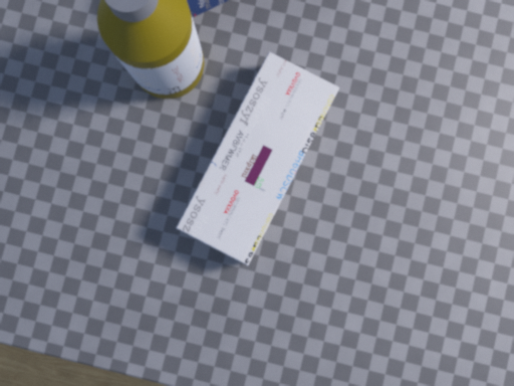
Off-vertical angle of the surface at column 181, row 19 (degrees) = 34
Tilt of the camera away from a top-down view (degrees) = 4
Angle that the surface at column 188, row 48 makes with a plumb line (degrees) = 0
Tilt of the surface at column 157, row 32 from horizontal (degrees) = 55
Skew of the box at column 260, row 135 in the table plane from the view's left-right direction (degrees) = 63
